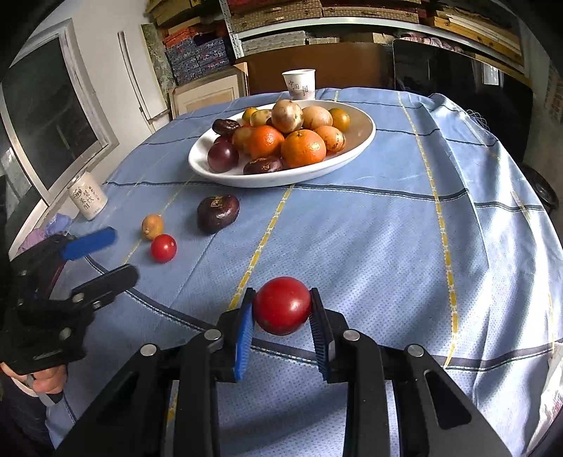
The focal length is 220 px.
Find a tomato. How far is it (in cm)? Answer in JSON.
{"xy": [282, 305], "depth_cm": 10.1}
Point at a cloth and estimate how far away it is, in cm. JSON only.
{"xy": [369, 239], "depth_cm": 17.0}
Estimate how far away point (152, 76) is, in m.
1.032
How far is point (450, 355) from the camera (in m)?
0.090
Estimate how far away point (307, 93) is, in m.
0.395
